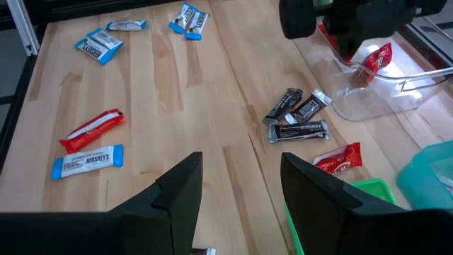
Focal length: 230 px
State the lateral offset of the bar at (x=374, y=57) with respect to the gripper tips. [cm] Approximately 23.9 cm to the right.
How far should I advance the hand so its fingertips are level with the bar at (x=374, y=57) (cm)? About 30.7 cm.
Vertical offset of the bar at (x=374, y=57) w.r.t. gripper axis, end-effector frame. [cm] 2.8 cm up.
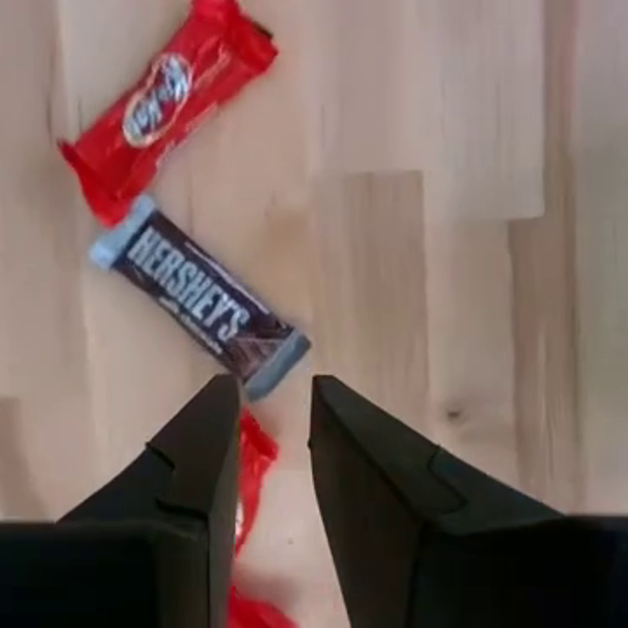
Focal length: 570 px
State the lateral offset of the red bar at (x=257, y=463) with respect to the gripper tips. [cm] Approximately 0.2 cm to the left.
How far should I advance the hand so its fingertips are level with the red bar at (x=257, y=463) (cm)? About 8.5 cm.
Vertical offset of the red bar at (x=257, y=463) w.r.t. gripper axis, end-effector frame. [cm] 7.3 cm down.
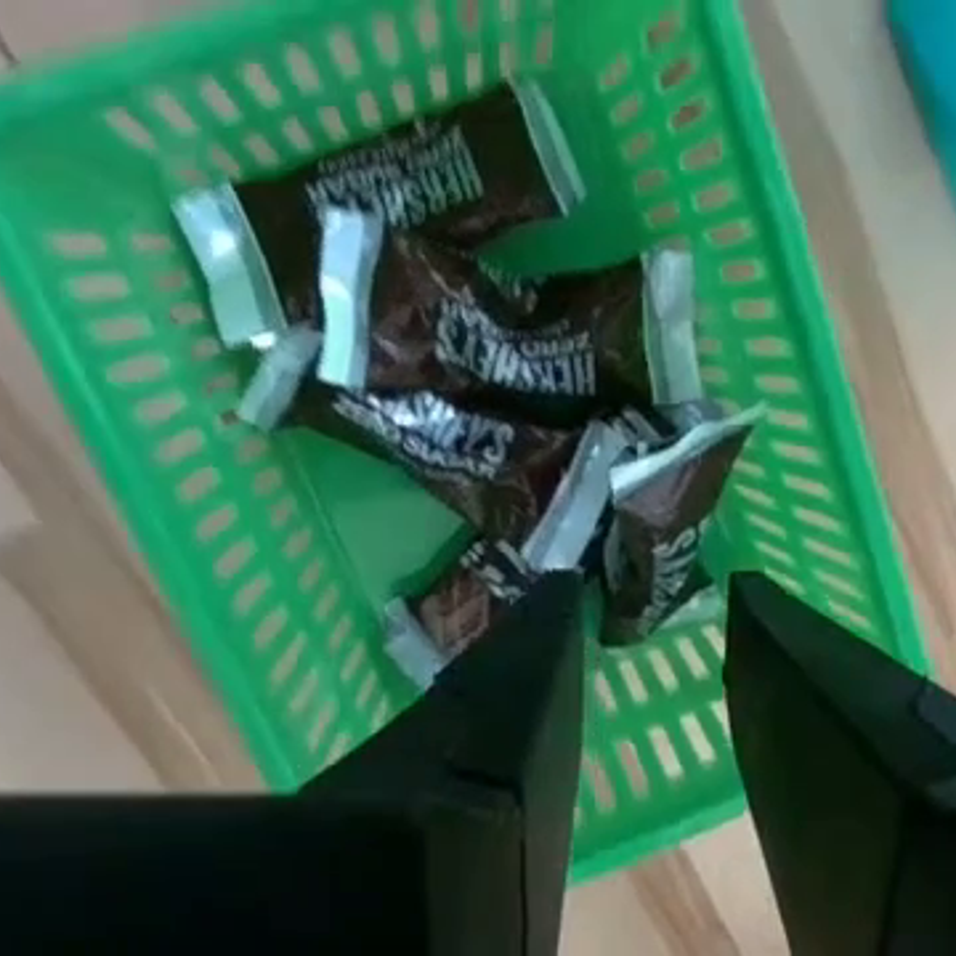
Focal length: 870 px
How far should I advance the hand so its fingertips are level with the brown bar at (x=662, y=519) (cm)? About 5.6 cm.
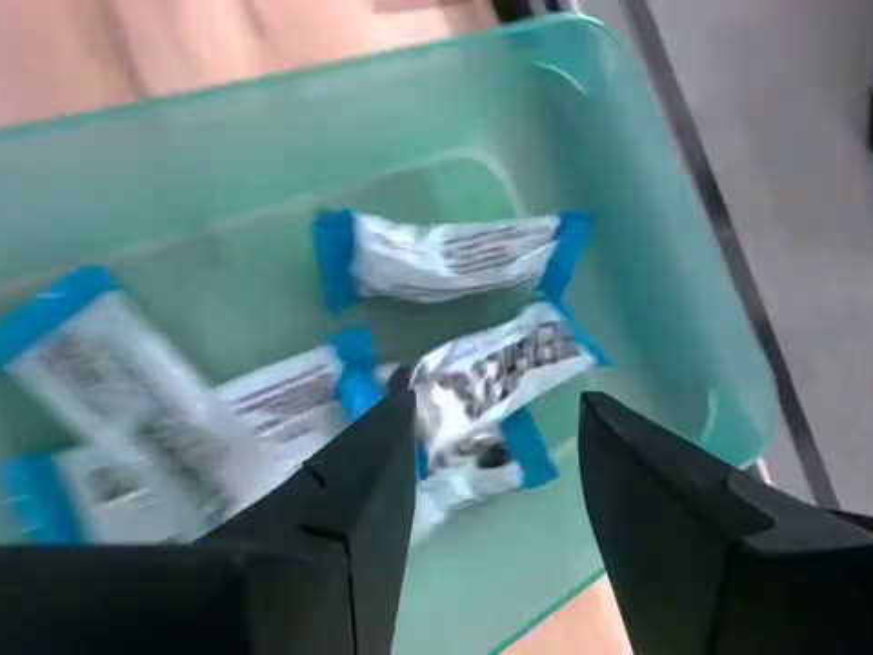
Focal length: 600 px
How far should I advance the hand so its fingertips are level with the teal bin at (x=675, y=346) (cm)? About 6.8 cm.
